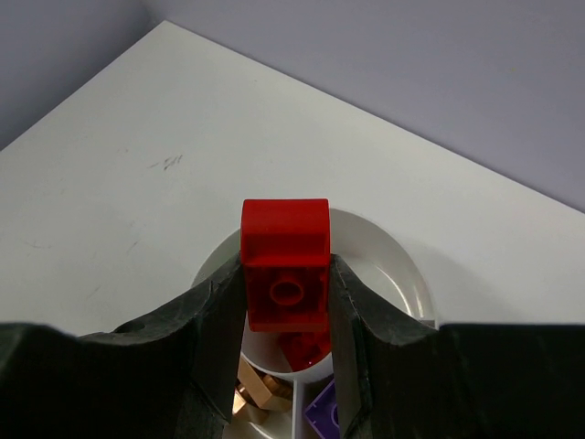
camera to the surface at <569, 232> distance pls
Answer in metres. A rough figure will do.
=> 0.28m
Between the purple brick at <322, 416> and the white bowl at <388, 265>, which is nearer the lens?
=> the purple brick
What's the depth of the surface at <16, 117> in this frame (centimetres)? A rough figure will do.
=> 52cm
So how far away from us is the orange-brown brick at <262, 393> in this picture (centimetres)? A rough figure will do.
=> 19cm
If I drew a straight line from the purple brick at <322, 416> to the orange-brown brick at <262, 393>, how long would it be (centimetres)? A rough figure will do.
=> 3cm
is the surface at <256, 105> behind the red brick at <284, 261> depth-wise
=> yes
